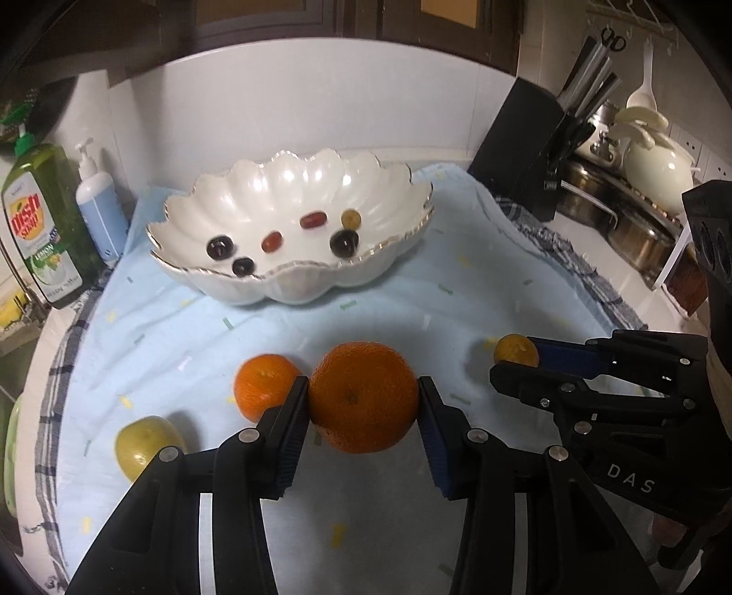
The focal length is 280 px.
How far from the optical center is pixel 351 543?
112mm

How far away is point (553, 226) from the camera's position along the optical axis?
391 millimetres

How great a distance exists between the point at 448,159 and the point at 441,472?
521 millimetres

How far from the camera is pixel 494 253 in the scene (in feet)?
0.99

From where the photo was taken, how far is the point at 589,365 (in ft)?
0.38

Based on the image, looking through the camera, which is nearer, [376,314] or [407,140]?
[376,314]

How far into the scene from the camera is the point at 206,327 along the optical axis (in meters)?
0.21

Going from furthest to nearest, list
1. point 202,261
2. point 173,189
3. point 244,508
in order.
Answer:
point 173,189 → point 202,261 → point 244,508

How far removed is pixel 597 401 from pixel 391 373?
3.40 inches

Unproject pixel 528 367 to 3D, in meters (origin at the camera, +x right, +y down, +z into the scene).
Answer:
(0.083, 0.028, 0.121)

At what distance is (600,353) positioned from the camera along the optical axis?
0.359ft

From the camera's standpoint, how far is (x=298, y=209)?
34.0 cm

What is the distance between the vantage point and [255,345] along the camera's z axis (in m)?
0.20

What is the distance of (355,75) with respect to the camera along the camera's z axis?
301 millimetres

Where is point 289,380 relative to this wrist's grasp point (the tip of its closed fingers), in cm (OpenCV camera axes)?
(-4.1, 0.5, 2.3)

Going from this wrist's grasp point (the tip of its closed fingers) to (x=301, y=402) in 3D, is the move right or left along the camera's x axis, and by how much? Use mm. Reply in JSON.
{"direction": "left", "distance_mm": 22}

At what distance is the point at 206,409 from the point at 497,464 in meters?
0.18

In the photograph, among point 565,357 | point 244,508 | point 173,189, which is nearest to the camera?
point 244,508

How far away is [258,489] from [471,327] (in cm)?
20.0

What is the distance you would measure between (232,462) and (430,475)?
0.12 m

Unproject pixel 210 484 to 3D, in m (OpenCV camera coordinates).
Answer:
(-0.044, 0.050, 0.062)

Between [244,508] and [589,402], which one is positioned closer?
[244,508]

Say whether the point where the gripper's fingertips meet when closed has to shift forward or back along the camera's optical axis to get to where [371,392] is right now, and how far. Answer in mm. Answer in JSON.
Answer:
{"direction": "back", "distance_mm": 33}

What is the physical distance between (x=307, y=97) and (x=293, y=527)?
461 millimetres

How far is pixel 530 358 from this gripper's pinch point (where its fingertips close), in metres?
0.09

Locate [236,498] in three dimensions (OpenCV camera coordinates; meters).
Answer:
(-0.030, 0.044, 0.050)

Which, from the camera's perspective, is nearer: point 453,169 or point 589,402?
point 589,402
